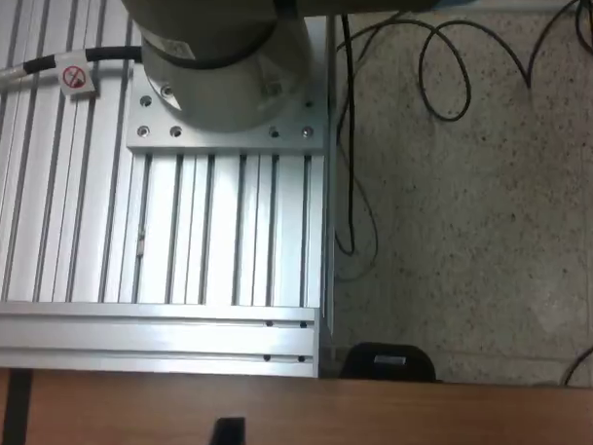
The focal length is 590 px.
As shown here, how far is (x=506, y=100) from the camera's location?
137.8 cm

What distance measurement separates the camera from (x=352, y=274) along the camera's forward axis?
1309mm

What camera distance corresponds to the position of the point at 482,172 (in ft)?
4.405

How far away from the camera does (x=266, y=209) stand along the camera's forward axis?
535 mm

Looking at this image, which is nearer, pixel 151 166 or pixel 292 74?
pixel 292 74

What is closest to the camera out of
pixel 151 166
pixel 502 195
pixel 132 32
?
pixel 151 166

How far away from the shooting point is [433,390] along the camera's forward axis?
1.790 ft

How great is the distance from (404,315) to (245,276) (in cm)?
81.8

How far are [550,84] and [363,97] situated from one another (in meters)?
0.423

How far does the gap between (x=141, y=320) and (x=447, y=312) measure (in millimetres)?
892

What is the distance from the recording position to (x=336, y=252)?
1326mm

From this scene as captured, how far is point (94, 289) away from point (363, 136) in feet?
3.152

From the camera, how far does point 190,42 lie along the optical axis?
0.419 m

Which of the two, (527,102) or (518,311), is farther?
(527,102)

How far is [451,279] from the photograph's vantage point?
128.9 centimetres

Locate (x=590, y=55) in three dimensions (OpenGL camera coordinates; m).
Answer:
(0.674, 0.384, -1.387)

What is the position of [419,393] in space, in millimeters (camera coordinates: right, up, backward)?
(112, -157, -546)

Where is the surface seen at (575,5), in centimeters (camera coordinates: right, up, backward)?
(65.6, 51.0, -141.8)

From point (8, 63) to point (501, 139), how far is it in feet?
3.510

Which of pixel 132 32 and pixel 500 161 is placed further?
pixel 500 161

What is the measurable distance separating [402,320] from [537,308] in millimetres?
281

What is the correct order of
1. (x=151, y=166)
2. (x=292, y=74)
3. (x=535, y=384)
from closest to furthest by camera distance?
(x=292, y=74)
(x=151, y=166)
(x=535, y=384)

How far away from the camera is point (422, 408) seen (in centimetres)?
54.3
